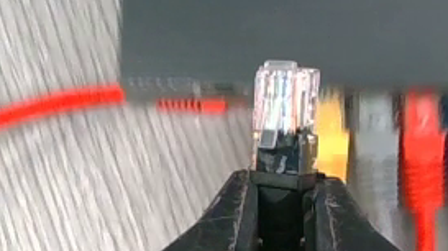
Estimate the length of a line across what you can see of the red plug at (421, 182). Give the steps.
Real size ≈ 1.3 cm
Edge pixels: (402, 182), (445, 182)
Apparent size = 445 − 402 = 43 px
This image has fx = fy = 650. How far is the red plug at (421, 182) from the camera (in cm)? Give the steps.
Depth = focal length × real size / apparent size = 650 × 1.3 / 43 = 19.7 cm
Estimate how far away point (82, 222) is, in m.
0.195
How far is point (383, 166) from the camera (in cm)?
18.4
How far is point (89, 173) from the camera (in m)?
0.198
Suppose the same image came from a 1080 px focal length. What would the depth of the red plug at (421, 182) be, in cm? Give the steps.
Depth = focal length × real size / apparent size = 1080 × 1.3 / 43 = 32.7 cm
